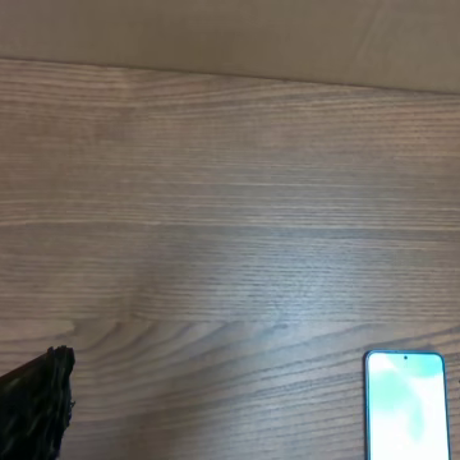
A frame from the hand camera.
Should the hand be moved left or right to match up with the phone?
Answer: right
Compute the distance along the gripper's forward axis from the finger tips to the phone. Measure in cm. Digits only.
Answer: 20.7
